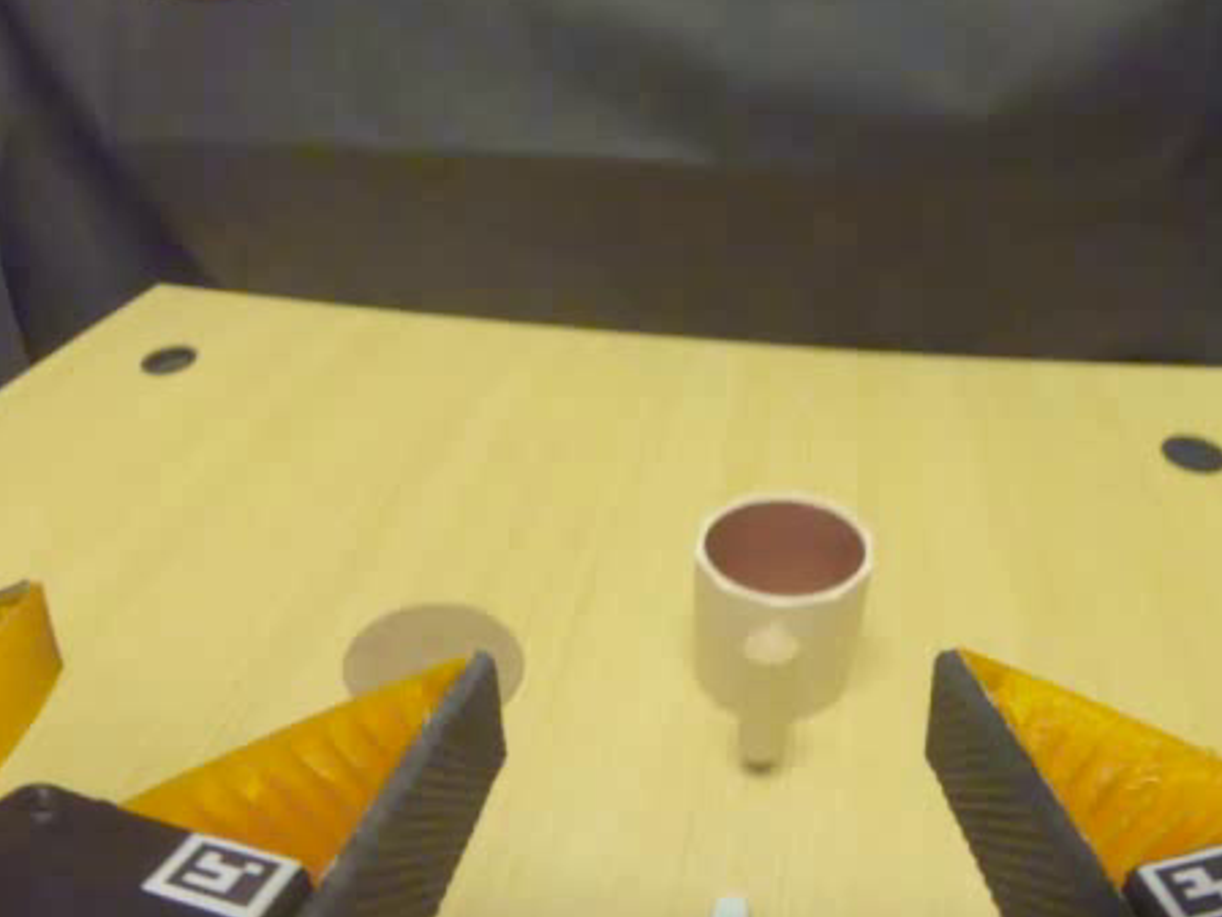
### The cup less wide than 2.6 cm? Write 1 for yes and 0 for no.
0

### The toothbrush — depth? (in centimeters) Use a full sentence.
Measured from the camera, the toothbrush is 24.9 cm away.

